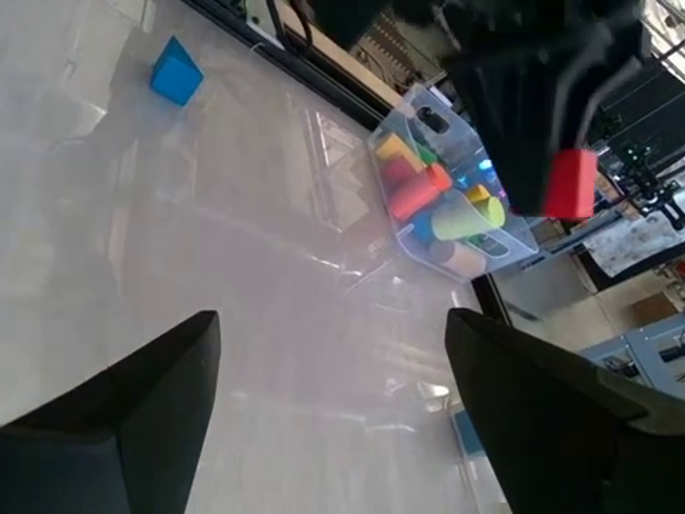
[request] What would you say the width of the blue block seen at 174,72 is?
[reply] roughly 0.032 m
